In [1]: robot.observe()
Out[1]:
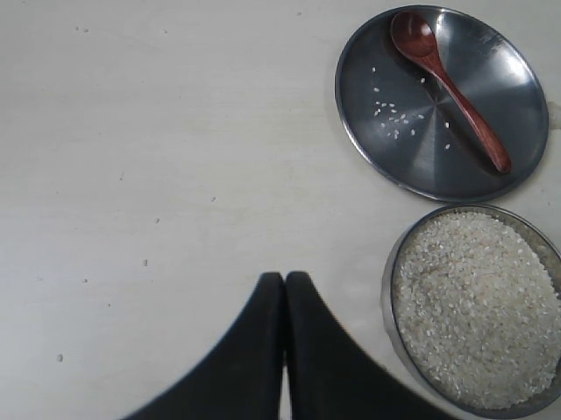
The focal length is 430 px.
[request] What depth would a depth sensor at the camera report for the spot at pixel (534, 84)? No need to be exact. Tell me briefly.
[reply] Estimated at 17 in.
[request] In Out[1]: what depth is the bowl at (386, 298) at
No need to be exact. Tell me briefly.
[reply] Close to 11 in.
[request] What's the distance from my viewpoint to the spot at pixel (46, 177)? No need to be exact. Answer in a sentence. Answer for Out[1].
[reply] The camera is 13 in from the spot at pixel (46, 177).
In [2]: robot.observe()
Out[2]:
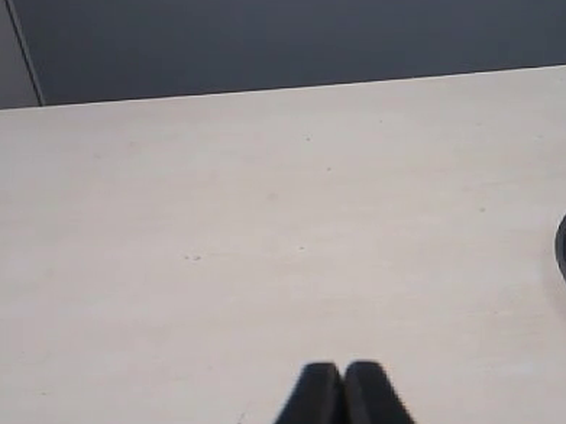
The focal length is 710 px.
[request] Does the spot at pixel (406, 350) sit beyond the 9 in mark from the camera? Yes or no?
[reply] Yes.
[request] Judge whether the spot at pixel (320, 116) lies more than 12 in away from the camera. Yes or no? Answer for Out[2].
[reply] Yes.
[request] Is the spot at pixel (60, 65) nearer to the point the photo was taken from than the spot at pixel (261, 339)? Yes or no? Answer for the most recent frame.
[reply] No.
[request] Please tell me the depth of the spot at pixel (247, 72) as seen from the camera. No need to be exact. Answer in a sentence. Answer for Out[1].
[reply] I'd estimate 16 in.
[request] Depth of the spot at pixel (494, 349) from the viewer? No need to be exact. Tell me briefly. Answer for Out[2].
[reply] Maybe 15 in.
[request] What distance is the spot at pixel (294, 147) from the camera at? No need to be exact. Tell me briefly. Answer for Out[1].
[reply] About 15 in.
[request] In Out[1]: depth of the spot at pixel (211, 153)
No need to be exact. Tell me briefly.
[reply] 14 in, roughly.
